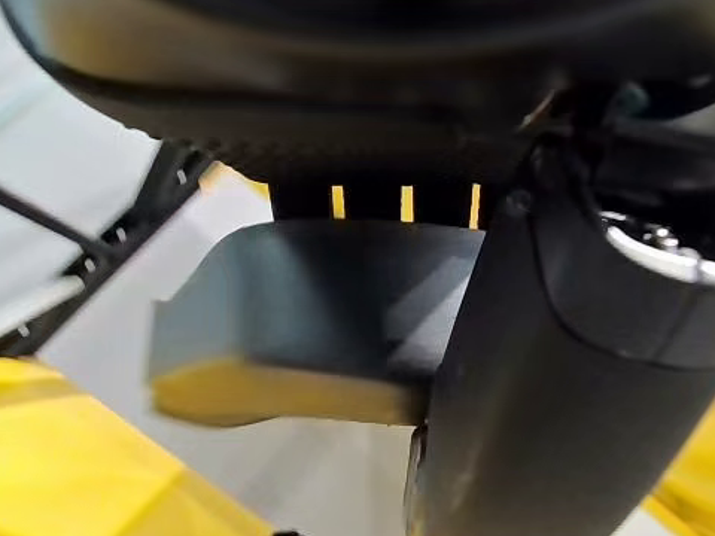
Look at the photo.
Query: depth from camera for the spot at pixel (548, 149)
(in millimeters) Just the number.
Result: 61
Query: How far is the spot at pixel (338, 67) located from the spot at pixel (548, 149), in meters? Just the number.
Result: 0.031
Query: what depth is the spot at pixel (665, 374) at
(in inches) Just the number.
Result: 2.4
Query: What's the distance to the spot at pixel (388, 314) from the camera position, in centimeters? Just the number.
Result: 9.4
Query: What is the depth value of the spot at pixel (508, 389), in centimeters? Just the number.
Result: 6.9
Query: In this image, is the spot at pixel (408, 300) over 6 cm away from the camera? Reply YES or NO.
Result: YES
